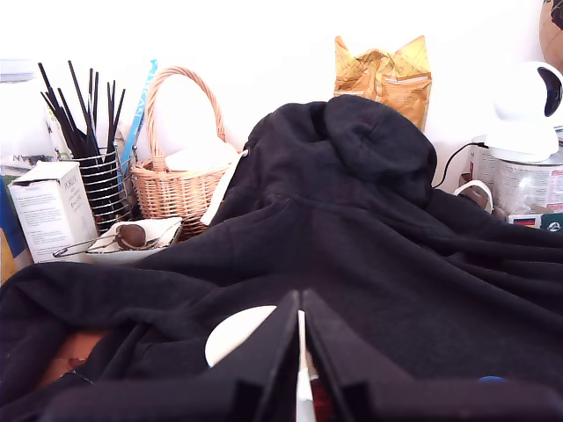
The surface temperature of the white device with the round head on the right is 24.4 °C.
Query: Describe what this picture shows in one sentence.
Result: A dark hooded garment is draped across a cluttered surface against a white wall, with a wicker basket, a wire holder of black sticks, a gold bag and a white camera-like device around it, and dark gripper fingers in the foreground.
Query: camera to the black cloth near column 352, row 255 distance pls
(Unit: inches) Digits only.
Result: 18.9
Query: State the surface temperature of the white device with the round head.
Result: 24.4 °C
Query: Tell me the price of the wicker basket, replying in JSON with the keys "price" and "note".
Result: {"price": null, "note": "The price of the basket can't be told from the photo."}
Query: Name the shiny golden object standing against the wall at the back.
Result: It is a gold-coloured bag or pouch.
